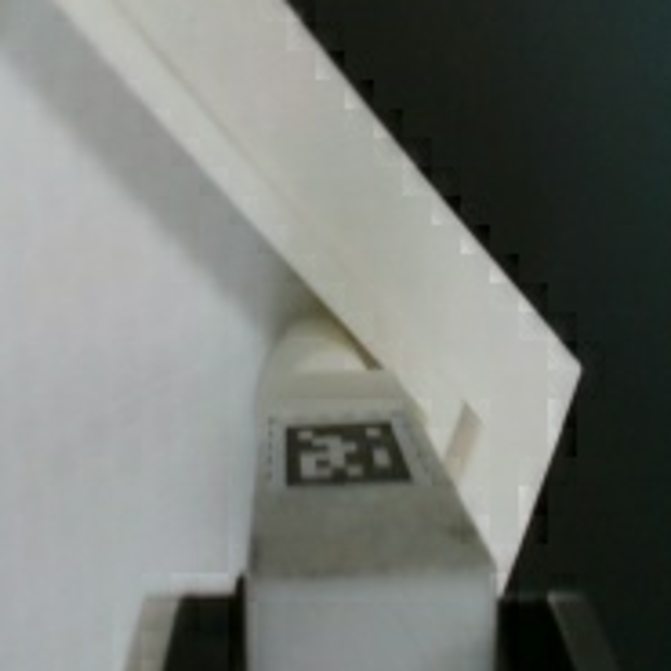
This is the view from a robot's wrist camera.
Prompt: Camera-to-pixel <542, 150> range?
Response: 17.0 cm from the camera.

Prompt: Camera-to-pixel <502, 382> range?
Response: 14.3 cm from the camera.

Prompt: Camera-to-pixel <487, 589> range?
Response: 7.2 cm from the camera.

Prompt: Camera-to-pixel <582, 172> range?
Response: 17.3 cm from the camera.

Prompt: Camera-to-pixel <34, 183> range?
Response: 14.6 cm from the camera.

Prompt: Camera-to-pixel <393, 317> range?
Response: 13.7 cm from the camera.

